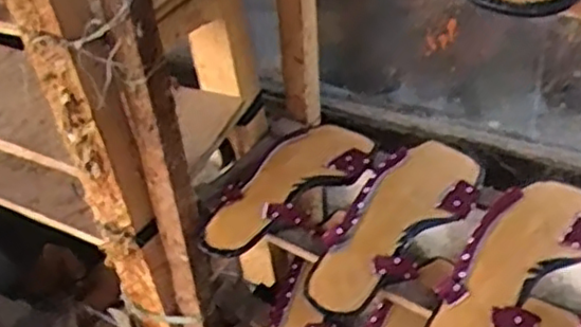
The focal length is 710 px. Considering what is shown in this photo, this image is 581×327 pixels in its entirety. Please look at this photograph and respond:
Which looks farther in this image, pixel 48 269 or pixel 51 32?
pixel 48 269

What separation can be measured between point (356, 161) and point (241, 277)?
338 mm

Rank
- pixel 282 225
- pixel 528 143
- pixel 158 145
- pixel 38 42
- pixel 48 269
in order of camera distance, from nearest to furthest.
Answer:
1. pixel 38 42
2. pixel 158 145
3. pixel 282 225
4. pixel 528 143
5. pixel 48 269

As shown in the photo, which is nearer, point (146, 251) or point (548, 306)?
point (146, 251)

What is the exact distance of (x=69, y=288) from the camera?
4.109 ft

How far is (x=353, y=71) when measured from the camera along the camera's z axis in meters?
0.89

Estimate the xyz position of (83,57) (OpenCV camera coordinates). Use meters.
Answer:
(-0.166, -0.085, 0.574)

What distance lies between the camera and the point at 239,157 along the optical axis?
32.46 inches

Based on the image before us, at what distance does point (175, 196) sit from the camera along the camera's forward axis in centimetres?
67.1

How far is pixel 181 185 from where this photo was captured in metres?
0.67

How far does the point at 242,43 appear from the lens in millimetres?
777

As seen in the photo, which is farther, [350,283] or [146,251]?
[146,251]

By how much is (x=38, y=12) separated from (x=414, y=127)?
43.8 centimetres

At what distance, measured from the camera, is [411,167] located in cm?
70.6

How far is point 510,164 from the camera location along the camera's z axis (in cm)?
79.6

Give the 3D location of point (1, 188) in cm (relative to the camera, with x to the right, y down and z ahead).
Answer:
(-42.8, 3.8, 105.5)

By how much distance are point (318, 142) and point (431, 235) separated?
22.5cm

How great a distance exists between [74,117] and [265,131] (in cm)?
28.0

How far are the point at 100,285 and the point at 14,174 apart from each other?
286 millimetres

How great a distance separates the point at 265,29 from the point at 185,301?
36.4cm

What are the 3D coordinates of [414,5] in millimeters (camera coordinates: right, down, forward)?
(130, -165, 759)

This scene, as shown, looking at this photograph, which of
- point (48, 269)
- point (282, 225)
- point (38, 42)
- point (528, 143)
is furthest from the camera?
point (48, 269)

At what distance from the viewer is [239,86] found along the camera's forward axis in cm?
79.4
